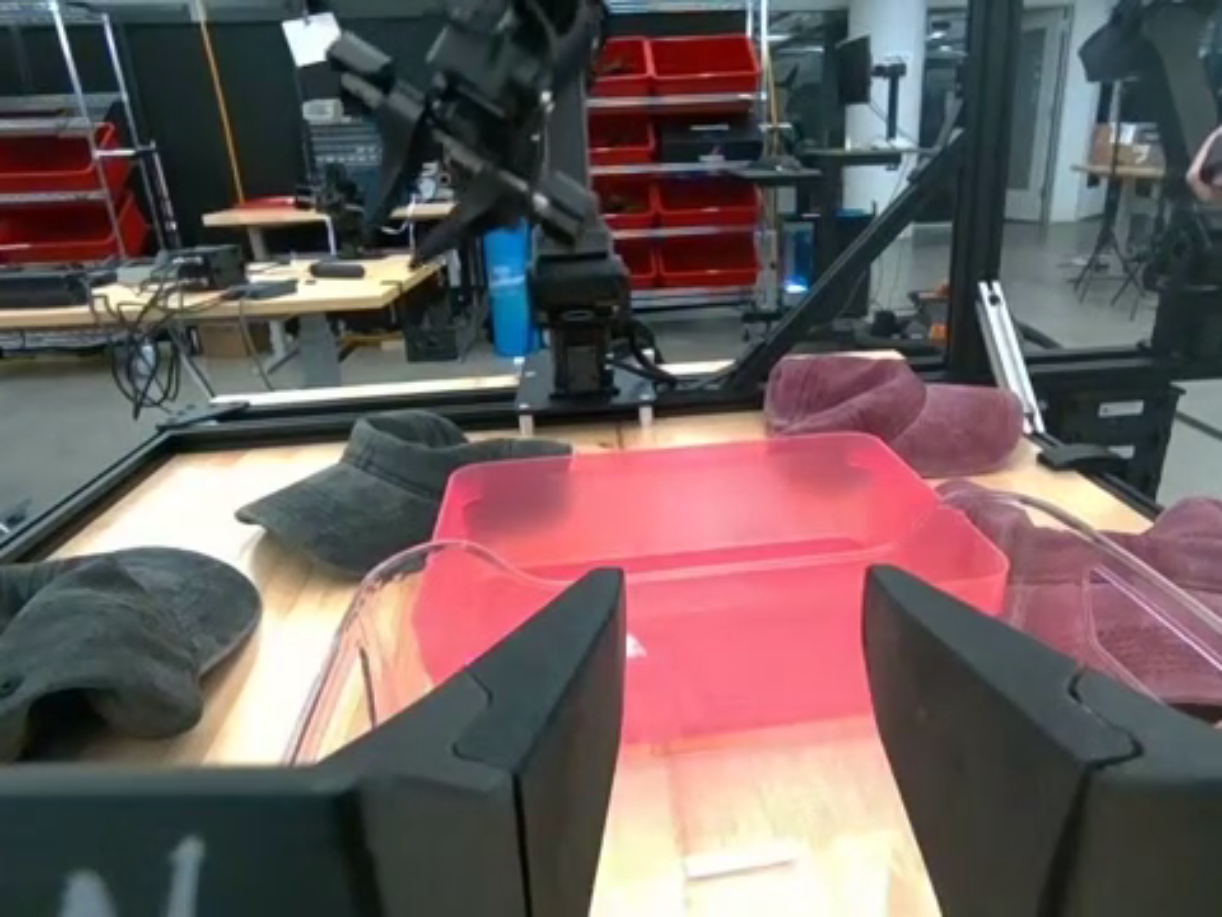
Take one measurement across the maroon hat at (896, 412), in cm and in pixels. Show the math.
Physical span ≈ 19.7 cm
Endpoints: (769, 378), (1014, 445)
Span in pixels = √((1014 − 769)² + (445 − 378)²) = 254 px
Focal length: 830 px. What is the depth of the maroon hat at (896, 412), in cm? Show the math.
Distance from the camera = focal length × physical span / span in pixels = 830 × 19.7 / 254 = 64.4 cm
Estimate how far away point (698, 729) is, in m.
0.36
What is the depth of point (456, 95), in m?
0.48
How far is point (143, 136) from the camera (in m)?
3.88
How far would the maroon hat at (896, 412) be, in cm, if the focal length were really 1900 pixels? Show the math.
Distance from the camera = focal length × physical span / span in pixels = 1900 × 19.7 / 254 = 147.4 cm
